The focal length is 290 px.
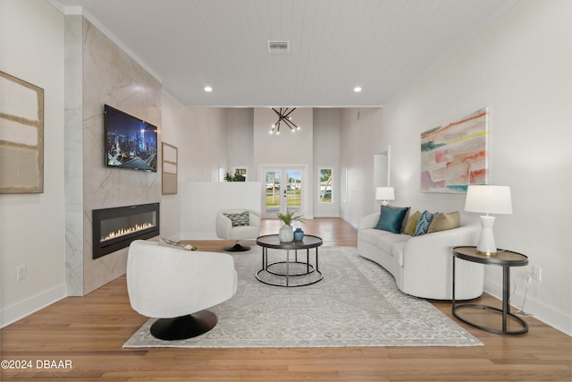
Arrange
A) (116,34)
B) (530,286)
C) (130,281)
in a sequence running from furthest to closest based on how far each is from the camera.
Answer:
(116,34), (530,286), (130,281)

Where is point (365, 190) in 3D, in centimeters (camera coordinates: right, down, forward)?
(213, -2, 779)

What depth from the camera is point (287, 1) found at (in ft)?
9.62

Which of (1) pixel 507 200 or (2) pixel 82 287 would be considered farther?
(2) pixel 82 287

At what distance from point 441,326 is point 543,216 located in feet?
4.43

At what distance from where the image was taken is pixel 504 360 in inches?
79.0

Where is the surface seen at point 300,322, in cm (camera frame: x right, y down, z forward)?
(13, 114, 254)

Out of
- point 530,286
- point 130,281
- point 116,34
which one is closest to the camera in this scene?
point 130,281

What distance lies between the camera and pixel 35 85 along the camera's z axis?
2.74 meters

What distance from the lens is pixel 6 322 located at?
2455mm

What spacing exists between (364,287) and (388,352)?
1353mm

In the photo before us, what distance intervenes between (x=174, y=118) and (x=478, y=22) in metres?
5.45

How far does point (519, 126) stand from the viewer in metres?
2.86

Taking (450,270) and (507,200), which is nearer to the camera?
(507,200)

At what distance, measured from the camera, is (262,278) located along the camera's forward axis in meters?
3.76

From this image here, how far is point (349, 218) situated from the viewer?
9.49 meters

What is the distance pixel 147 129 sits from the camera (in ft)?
14.8

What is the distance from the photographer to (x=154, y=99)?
482 centimetres

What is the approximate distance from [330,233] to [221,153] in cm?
525

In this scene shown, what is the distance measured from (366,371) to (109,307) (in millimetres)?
2479

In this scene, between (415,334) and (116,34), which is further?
(116,34)

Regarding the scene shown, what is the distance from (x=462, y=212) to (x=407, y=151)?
1855 mm

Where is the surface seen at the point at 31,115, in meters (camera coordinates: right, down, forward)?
(-2.33, -0.69, 2.67)
